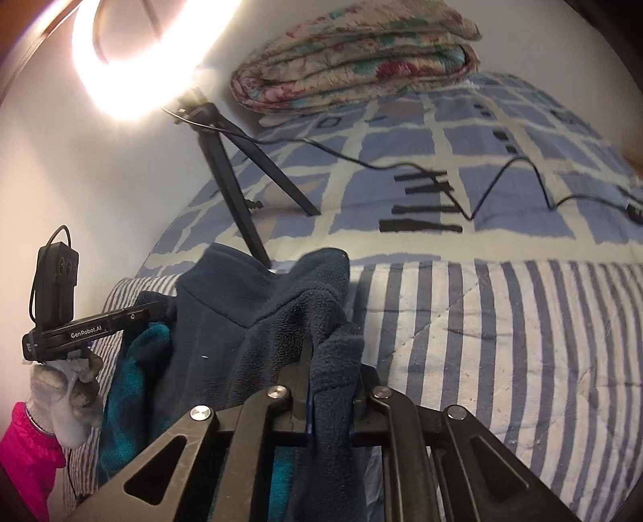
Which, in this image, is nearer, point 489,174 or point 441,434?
point 441,434

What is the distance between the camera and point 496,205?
202 millimetres

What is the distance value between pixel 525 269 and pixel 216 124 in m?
0.308

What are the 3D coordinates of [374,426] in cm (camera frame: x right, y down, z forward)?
(1.8, 4.8, 6.8)

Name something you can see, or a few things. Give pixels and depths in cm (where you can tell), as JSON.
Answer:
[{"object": "glowing ring light", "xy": [153, 68]}, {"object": "folded floral quilt", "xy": [362, 64], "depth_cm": 50.4}, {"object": "white wall", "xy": [80, 181]}, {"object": "black cable", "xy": [471, 217]}]

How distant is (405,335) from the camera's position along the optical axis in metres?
0.159

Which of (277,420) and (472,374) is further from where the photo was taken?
(472,374)

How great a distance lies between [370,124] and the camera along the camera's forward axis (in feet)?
1.432

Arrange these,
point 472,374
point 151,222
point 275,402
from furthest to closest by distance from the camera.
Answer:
point 151,222, point 472,374, point 275,402

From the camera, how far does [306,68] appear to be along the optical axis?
53.9 centimetres

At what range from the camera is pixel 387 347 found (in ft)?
0.517

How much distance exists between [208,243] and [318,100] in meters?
0.562

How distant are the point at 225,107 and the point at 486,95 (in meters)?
0.766

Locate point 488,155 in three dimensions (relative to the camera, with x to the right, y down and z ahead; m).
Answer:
(0.231, -0.163, 0.253)

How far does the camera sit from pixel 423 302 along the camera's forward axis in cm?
16.9

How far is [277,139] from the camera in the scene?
1.961ft

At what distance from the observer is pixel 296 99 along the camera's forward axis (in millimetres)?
627

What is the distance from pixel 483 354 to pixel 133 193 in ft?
2.191
